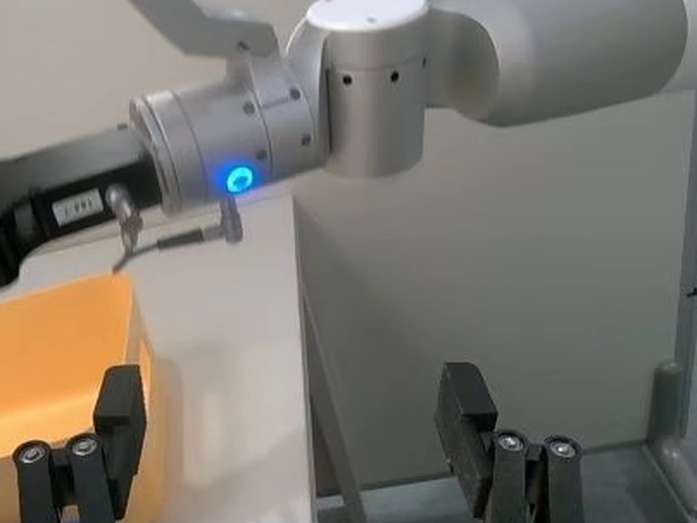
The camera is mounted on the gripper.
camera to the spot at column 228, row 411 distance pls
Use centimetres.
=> Roughly 53.1 centimetres.
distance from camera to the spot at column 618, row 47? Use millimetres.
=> 360 millimetres.
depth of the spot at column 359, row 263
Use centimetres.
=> Roughly 92.4 centimetres from the viewpoint.
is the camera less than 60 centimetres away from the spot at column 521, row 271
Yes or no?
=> No.
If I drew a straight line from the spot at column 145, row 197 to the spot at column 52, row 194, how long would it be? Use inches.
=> About 1.6 inches, straight-line.
